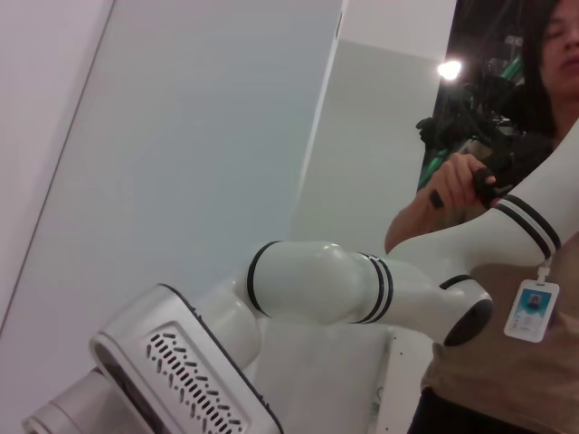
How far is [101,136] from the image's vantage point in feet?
2.96

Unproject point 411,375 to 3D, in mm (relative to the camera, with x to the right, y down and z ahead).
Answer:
(406, 498, 1765)

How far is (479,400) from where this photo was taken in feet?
3.23

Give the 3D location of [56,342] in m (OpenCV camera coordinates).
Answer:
(-0.339, 0.184, 0.831)

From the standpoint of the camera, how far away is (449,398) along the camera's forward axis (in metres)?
1.03

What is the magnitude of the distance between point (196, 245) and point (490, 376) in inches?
21.87

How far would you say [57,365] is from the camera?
0.82 metres

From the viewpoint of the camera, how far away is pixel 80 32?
0.88m

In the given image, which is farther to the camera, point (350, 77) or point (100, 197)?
point (350, 77)

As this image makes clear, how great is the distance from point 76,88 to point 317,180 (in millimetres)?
1166

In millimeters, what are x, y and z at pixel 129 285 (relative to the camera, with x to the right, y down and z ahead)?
(-236, 101, 850)

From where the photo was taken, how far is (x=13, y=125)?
761 mm

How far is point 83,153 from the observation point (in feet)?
2.94

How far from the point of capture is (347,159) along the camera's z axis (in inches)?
78.09

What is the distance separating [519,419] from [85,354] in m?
0.72

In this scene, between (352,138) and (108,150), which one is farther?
(352,138)

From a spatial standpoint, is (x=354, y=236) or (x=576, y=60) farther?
(x=354, y=236)

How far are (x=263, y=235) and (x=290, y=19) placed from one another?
0.38m

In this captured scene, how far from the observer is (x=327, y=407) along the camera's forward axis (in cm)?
172.8

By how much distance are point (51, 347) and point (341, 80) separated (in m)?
1.51

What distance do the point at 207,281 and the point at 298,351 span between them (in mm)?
984
